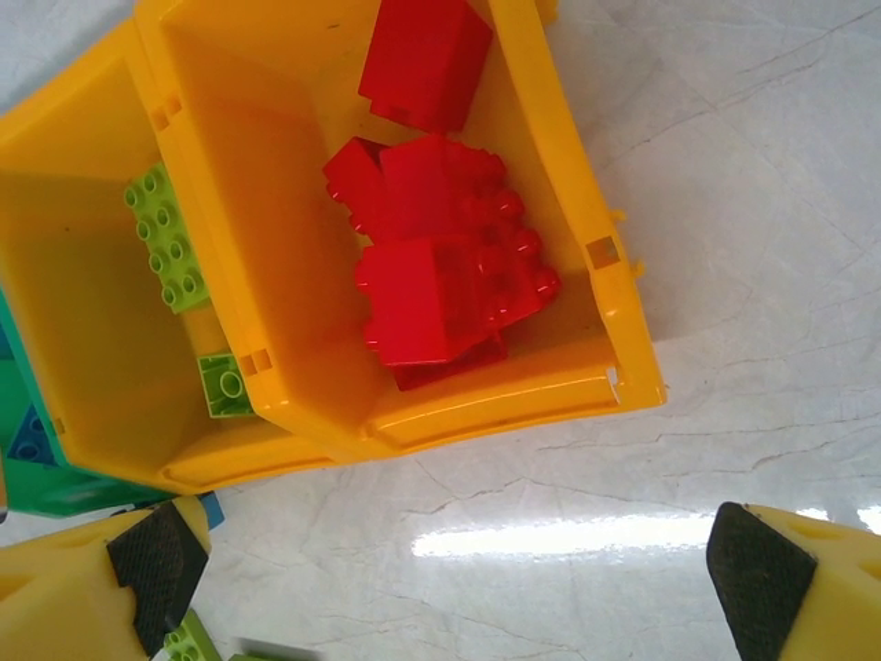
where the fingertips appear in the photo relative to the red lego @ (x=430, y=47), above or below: Below.
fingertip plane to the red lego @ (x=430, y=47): 14.0 centimetres.
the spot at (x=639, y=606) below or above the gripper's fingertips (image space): Below.
